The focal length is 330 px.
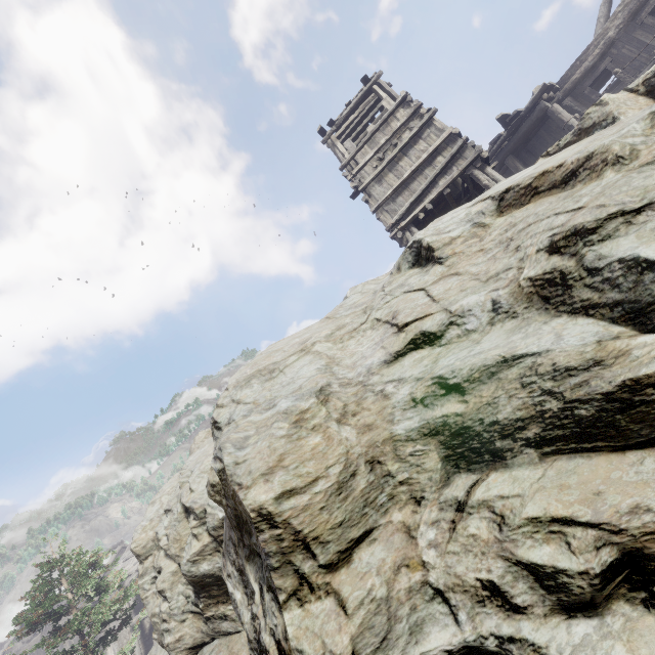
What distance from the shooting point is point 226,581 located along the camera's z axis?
4.06 meters

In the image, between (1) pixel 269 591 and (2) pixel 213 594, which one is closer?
(1) pixel 269 591

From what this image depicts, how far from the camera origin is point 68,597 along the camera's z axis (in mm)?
12992

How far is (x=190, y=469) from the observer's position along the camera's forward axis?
7.75 m

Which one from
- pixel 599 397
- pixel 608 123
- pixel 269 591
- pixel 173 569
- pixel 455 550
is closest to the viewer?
pixel 599 397

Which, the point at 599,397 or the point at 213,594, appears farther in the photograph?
the point at 213,594

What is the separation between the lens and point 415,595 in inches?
83.8

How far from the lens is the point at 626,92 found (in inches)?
196

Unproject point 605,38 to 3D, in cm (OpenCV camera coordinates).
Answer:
(1111, -1156, 1309)

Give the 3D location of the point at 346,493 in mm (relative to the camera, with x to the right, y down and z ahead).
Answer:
(138, 1214, 2391)

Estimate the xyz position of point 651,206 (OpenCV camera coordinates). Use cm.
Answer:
(225, -84, 228)

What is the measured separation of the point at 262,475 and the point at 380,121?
526 inches

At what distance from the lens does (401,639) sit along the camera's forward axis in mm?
1994

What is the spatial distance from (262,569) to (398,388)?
6.85ft

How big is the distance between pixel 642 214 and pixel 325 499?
2979 mm

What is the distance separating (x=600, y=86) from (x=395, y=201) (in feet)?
42.4

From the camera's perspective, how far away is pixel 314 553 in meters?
2.25

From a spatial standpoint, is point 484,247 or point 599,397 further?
point 484,247

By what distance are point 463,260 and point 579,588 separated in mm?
2777

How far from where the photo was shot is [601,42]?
1325 cm

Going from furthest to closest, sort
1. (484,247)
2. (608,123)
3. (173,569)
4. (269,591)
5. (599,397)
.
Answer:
(173,569) → (608,123) → (484,247) → (269,591) → (599,397)

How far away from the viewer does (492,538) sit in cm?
207

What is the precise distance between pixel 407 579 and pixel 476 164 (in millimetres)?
11537
